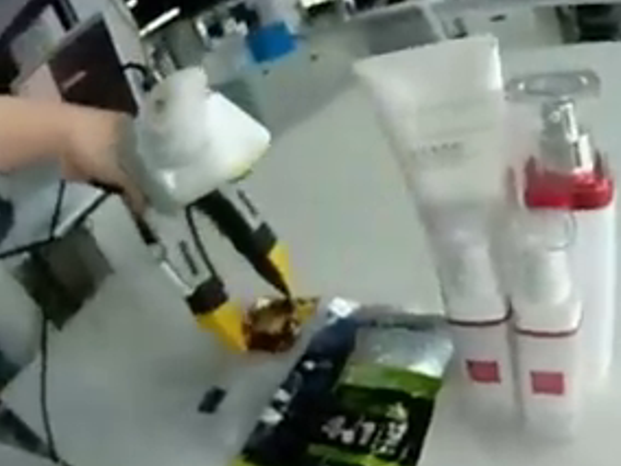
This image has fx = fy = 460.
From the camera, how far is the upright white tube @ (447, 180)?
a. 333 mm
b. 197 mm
b. 197 mm

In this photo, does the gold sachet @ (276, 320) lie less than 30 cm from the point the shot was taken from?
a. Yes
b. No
b. No

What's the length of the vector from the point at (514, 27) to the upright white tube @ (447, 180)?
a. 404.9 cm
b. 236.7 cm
b. 236.7 cm

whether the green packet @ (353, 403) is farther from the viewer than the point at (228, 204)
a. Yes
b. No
b. No

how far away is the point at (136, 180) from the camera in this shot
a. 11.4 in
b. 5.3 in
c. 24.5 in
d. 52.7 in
a. 11.4 in

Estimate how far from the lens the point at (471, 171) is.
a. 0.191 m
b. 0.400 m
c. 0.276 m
a. 0.191 m

